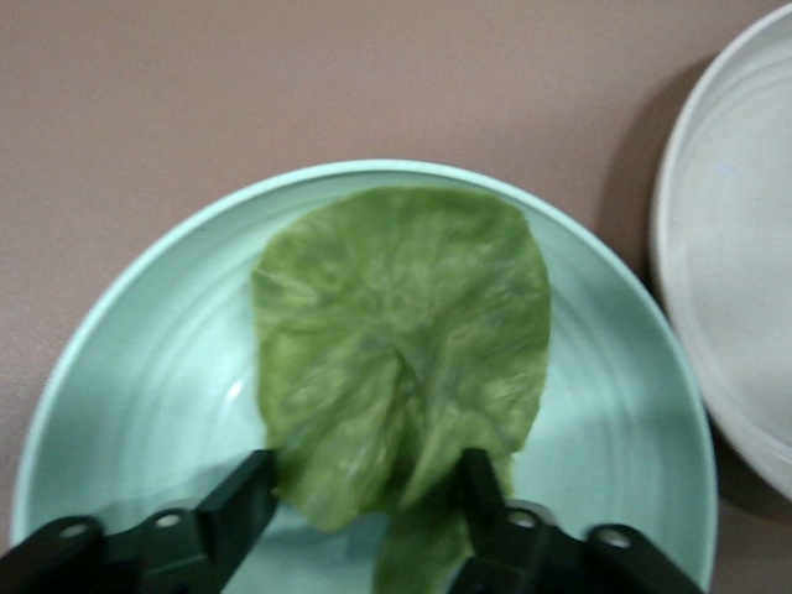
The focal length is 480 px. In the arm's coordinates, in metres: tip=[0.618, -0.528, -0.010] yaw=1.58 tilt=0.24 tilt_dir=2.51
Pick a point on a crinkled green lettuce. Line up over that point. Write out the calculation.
Crinkled green lettuce: pixel (402, 297)
Going straight down, the gripper lands at: (369, 483)
Gap right in the picture ≈ 0.011 m
Gap up in the picture ≈ 0.062 m
Picture right, in the arm's axes = (cos(yaw), sin(yaw)) = (cos(1.58), sin(1.58)) = (-0.009, 1.000)
Picture up, in the arm's axes = (-sin(yaw), cos(yaw)) = (-1.000, -0.009)
Move = gap right * picture right + gap up * picture up = 0.011 * (-0.009, 1.000) + 0.062 * (-1.000, -0.009) = (-0.062, 0.010) m
Target = tip + move = (0.618, -0.528) + (-0.062, 0.010) = (0.556, -0.518) m
Length of the move = sqrt((-0.062)^2 + 0.010^2) = 0.063 m
Lined up before moving (within 0.02 m)? 0.063 >= 0.02, so no
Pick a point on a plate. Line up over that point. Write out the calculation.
Plate: pixel (146, 413)
Going straight down, the gripper lands at: (369, 483)
Gap right in the picture ≈ -0.068 m
Gap up in the picture ≈ 0.028 m
Picture right, in the arm's axes = (cos(yaw), sin(yaw)) = (cos(1.58), sin(1.58)) = (-0.009, 1.000)
Picture up, in the arm's axes = (-sin(yaw), cos(yaw)) = (-1.000, -0.009)
Move = gap right * picture right + gap up * picture up = -0.068 * (-0.009, 1.000) + 0.028 * (-1.000, -0.009) = (-0.027, -0.068) m
Target = tip + move = (0.618, -0.528) + (-0.027, -0.068) = (0.591, -0.596) m
Length of the move = sqrt((-0.027)^2 + (-0.068)^2) = 0.073 m
Lined up before moving (within 0.02 m)? 0.073 >= 0.02, so no
